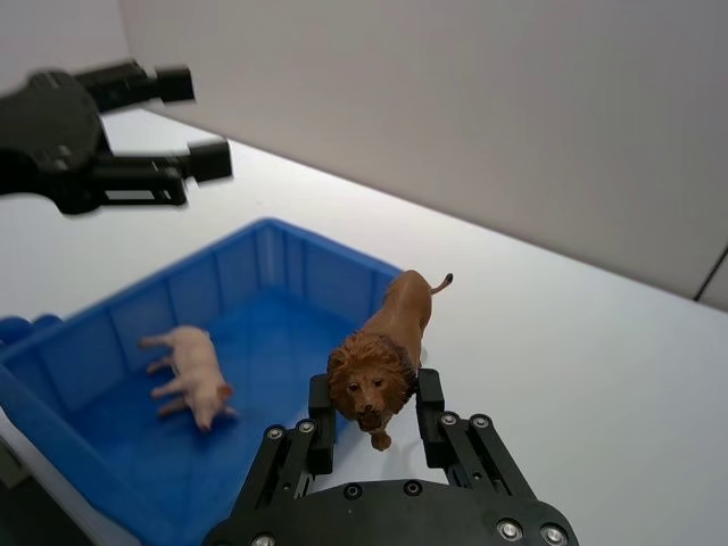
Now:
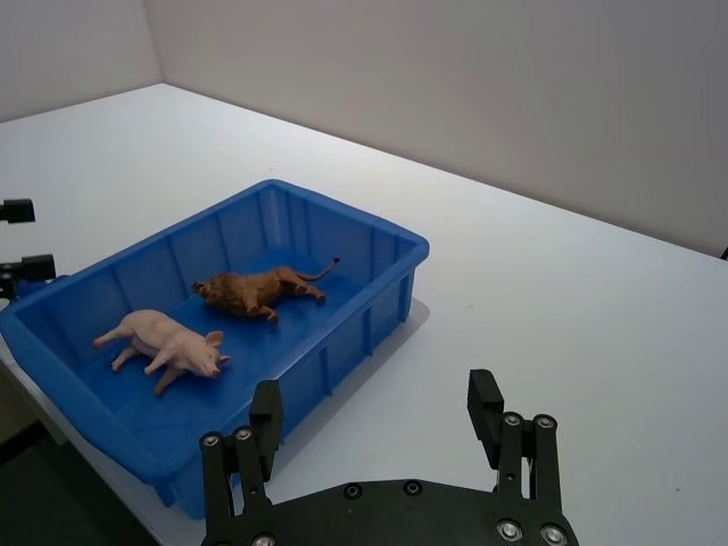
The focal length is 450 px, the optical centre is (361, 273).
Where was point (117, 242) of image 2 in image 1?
[103, 279]
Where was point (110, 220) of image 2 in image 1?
[95, 254]
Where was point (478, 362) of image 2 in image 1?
[480, 409]
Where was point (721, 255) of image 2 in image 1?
[695, 296]
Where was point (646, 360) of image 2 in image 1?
[640, 405]
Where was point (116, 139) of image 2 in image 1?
hidden
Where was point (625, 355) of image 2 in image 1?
[619, 400]
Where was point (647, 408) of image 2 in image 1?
[646, 456]
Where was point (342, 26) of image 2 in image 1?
[335, 68]
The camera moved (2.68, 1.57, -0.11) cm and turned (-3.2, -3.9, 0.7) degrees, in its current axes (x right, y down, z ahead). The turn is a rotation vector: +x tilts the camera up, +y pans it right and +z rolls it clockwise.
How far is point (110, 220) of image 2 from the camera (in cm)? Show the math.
In image 1: (95, 254)
Lens distortion: small
With the camera's turn undone = (95, 254) rotated by (3.2, 3.9, -0.7) degrees = (134, 233)
Parallax in x = 134 − 110 = 24 px
Pixels from centre = 134 − 361 = -227 px
Depth = (focal length × move right − pixels from centre × move ahead) / parallax = (450 × 2.68 − (-227) × (-0.11)) / 24 = (1206 − 24.97) / 24 = 1181.03 / 24 = 49.2 cm
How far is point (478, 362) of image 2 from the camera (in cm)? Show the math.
In image 1: (480, 409)
Lens distortion: small
With the camera's turn undone = (480, 409) rotated by (3.2, 3.9, -0.7) degrees = (513, 383)
Parallax in x = 513 − 478 = 35 px
Pixels from centre = 513 − 361 = 152 px
Depth = (focal length × move right − pixels from centre × move ahead) / parallax = (450 × 2.68 − 152 × (-0.11)) / 35 = (1206 − (-16.72)) / 35 = 1222.72 / 35 = 34.9 cm
